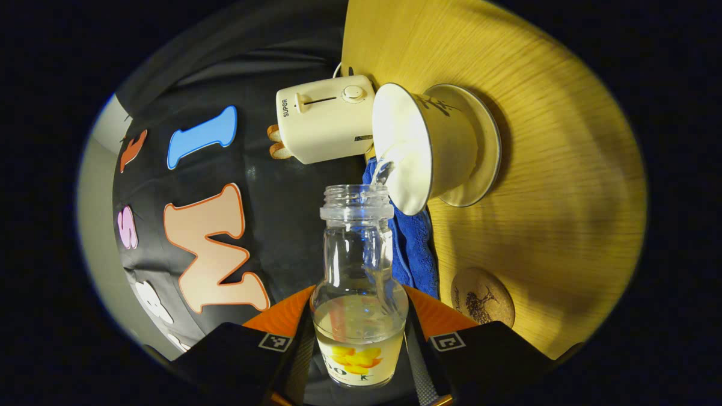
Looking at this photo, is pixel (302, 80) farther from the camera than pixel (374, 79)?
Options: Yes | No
Yes
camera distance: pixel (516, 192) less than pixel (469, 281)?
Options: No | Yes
Yes
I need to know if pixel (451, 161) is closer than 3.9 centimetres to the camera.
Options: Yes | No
No
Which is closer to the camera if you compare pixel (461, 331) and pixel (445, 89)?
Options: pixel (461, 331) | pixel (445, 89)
pixel (461, 331)
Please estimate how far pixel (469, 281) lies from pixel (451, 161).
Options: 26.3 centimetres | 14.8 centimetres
14.8 centimetres
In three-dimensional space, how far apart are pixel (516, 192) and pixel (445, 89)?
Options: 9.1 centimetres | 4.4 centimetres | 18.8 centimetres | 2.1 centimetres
9.1 centimetres
